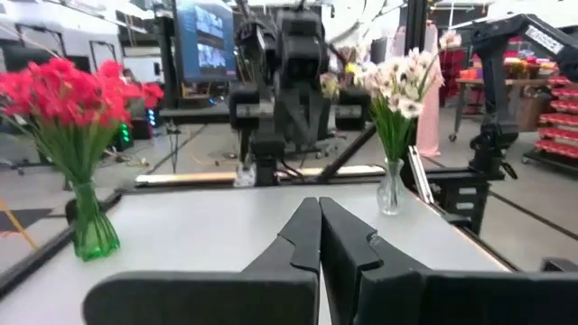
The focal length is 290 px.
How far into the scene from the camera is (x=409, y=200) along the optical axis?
67.8 centimetres

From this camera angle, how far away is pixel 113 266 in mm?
463

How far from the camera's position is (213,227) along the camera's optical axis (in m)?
0.578

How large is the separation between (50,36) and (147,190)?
15.102ft

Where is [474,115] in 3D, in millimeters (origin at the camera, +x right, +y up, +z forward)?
(3435, 942, 5447)

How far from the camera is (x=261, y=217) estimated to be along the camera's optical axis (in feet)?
2.005

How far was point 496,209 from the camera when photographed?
2.673 meters

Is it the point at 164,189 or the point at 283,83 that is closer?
the point at 283,83

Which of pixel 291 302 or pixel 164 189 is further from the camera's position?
pixel 164 189

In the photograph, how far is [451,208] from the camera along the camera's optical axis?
81.2cm

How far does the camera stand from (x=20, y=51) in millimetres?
3651

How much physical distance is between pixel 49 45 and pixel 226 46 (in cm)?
369.1

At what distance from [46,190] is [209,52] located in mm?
2808

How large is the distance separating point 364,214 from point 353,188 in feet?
0.477

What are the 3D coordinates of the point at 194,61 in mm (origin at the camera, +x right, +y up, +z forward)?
(-457, 489, 1377)

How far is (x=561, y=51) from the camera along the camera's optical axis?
629 mm

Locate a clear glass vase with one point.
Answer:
[390, 190]

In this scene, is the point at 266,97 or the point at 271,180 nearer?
the point at 266,97
